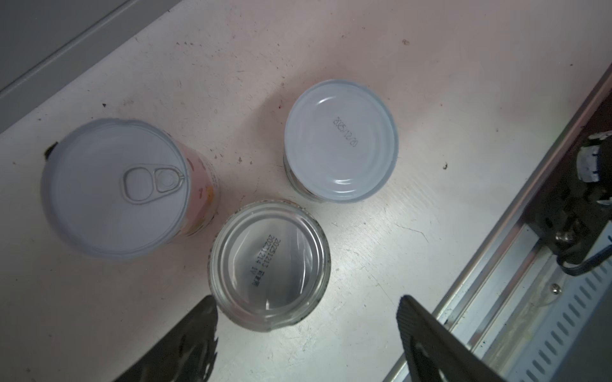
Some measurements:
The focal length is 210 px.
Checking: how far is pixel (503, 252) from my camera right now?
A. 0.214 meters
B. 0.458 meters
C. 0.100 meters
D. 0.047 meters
A
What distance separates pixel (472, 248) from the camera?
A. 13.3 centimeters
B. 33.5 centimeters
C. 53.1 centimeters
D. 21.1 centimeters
D
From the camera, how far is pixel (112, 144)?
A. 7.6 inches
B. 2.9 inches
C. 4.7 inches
C
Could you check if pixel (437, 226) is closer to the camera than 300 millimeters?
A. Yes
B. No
A
